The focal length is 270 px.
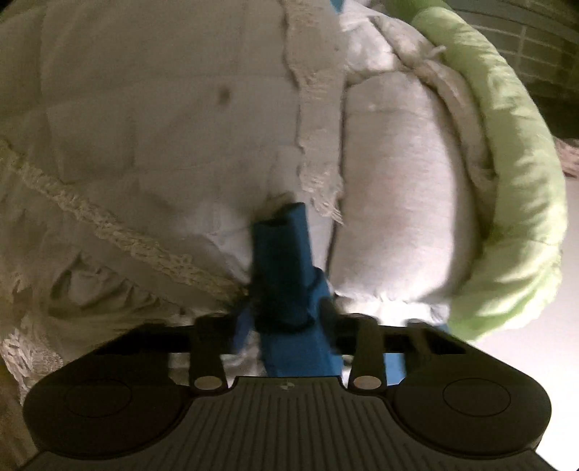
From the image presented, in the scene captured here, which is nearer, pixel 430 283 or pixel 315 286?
pixel 315 286

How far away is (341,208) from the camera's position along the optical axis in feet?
0.910

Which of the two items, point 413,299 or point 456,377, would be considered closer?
point 456,377

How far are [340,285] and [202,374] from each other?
24.6 cm

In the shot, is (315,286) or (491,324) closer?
(315,286)

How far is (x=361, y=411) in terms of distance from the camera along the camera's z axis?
0.163ft

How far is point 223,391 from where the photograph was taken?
5.8 cm

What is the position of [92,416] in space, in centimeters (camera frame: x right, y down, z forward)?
(-4.5, 4.0, 3.9)

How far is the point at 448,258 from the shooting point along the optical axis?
23.3cm

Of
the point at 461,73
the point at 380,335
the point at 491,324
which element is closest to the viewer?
the point at 380,335

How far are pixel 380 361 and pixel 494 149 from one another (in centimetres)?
27.0

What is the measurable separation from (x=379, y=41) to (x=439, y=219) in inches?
10.97

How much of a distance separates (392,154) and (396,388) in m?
0.249

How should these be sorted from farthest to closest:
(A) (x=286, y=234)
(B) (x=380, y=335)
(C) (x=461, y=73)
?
1. (C) (x=461, y=73)
2. (A) (x=286, y=234)
3. (B) (x=380, y=335)

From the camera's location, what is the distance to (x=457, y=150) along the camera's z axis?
244 millimetres

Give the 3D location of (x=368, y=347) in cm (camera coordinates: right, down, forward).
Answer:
(2.5, 3.3, 7.5)

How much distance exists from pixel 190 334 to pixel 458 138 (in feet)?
1.051

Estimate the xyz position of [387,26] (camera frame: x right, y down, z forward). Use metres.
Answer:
(0.149, -0.322, 0.282)

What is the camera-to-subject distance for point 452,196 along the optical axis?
0.235m

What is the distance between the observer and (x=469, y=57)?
0.221m

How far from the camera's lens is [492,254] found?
20.5 centimetres

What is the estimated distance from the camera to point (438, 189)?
0.237 meters

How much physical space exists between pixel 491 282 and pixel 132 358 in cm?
27.3
